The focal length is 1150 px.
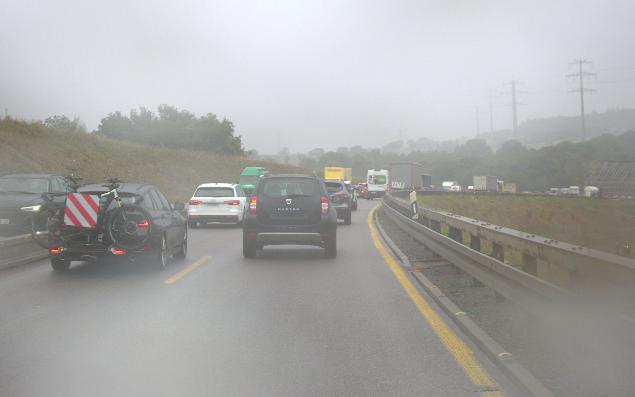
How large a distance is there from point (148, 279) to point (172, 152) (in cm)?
190

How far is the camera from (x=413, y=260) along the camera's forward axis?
20694 mm

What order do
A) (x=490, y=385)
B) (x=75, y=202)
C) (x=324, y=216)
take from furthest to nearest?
1. (x=324, y=216)
2. (x=75, y=202)
3. (x=490, y=385)

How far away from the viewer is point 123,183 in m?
17.2

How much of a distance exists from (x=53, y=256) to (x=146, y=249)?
4.68ft

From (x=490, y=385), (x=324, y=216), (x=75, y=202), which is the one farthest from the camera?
(x=324, y=216)

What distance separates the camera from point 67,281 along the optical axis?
16.9 metres

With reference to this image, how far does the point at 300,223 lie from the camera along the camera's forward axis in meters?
21.1

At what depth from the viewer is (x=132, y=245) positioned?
56.5 feet

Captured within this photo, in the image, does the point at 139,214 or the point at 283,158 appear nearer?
the point at 139,214

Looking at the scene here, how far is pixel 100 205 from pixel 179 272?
1528 mm

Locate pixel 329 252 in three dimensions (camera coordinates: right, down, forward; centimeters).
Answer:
(22, 100, 2118)

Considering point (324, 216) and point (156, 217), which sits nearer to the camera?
point (156, 217)

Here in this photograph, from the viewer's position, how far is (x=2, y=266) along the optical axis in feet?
54.8

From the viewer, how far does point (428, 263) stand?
2019cm

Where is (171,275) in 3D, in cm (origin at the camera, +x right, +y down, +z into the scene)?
(-218, 114, 1713)

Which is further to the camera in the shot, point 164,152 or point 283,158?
point 283,158

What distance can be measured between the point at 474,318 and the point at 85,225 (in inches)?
279

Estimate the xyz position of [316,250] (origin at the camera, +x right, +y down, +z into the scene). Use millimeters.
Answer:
(-17, 956, 21194)

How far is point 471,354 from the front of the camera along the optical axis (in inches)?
397

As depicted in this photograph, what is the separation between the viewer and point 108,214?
17050mm

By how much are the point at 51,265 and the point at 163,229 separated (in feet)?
5.59

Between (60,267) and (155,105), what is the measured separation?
2.75 metres
